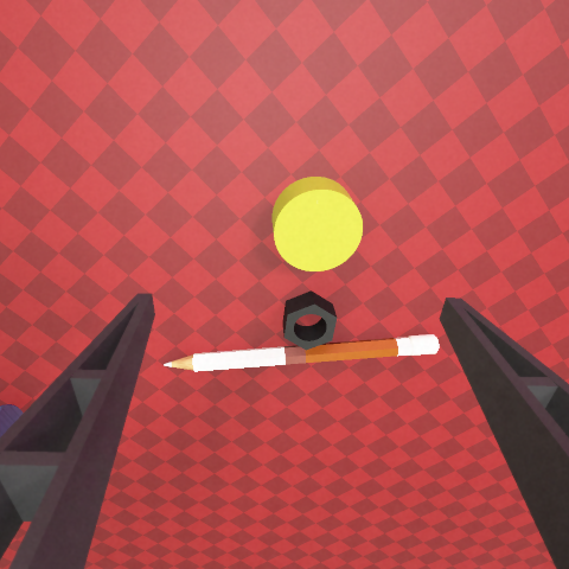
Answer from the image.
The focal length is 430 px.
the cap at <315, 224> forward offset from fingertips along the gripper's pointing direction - 0.045 metres
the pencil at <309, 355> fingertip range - 0.079 metres
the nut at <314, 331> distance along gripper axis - 0.052 metres
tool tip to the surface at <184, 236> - 0.070 metres
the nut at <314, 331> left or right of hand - Right
